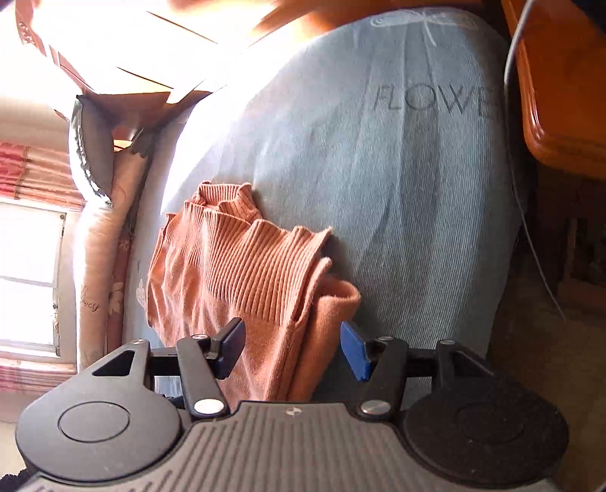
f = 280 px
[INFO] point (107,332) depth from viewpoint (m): 0.903
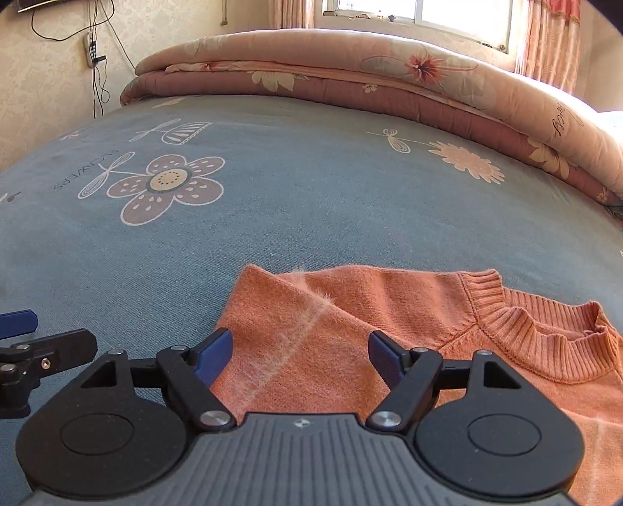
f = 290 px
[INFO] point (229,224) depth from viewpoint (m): 0.264
